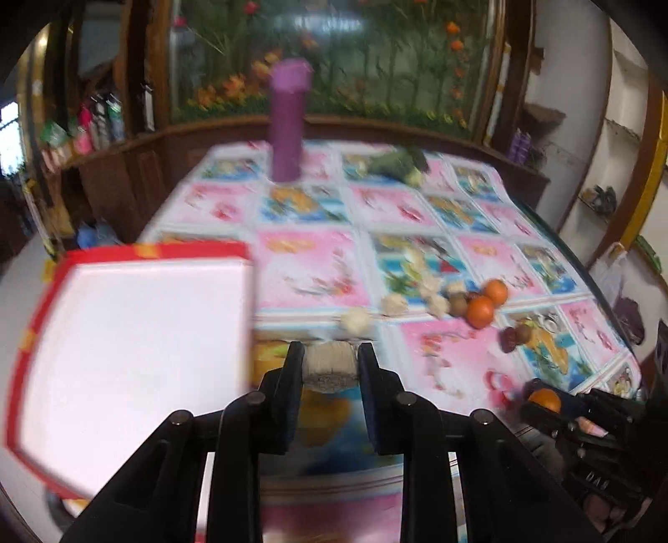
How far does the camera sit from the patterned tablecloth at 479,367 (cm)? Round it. 21 centimeters, roughly.
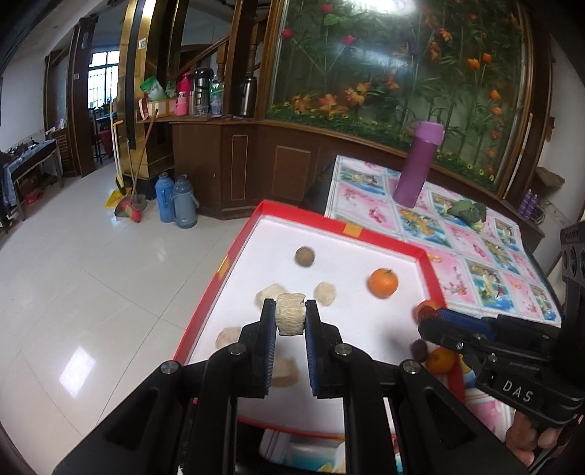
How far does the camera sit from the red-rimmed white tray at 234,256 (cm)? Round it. 24 centimeters, roughly.
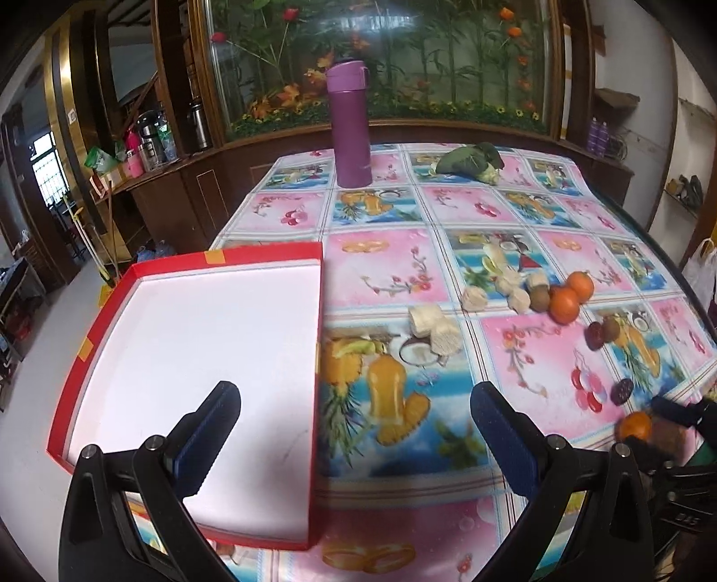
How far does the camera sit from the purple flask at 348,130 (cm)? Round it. 38 centimeters, roughly.
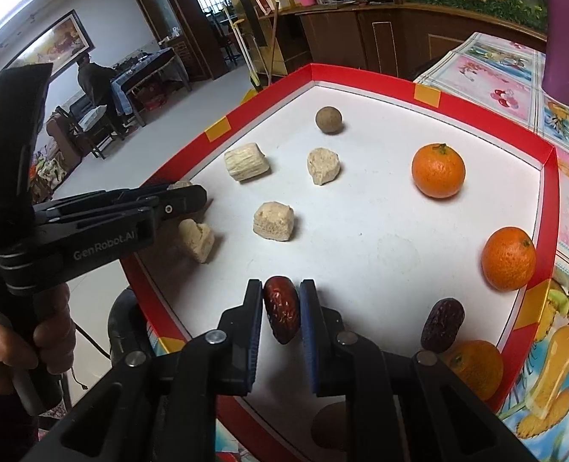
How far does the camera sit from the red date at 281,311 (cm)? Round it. 11 centimeters, roughly.
